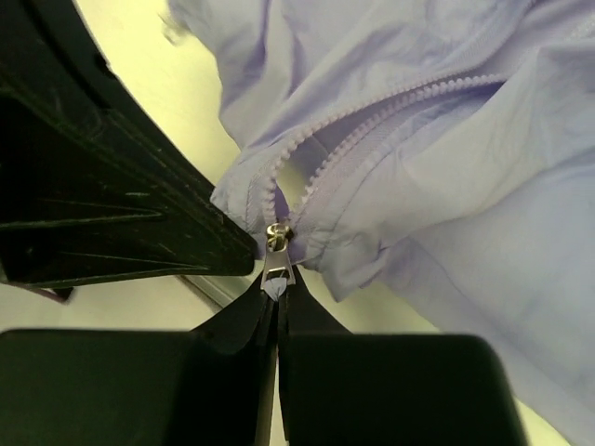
**Question:** At what distance from the camera does the point at (167,309) appear? Give it in centimeters. A rough figure will do. Answer in JSON.
**Answer:** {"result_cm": 34}

**Question:** At what distance from the camera does the point at (535,154) appear? Give it in centimeters. A rough figure will do. Answer in JSON.
**Answer:** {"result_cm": 18}

**Question:** At what distance from the camera does the point at (51,150) appear? Give it in centimeters. A rough figure will do. Answer in JSON.
**Answer:** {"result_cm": 10}

**Question:** At what distance from the camera does the point at (98,138) appear? Give it in centimeters. A rough figure will do. Answer in JSON.
**Answer:** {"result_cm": 10}

**Question:** At what distance from the camera does the point at (415,52) appear? Give it in centimeters. A rough figure will do. Answer in JSON.
**Answer:** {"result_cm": 16}

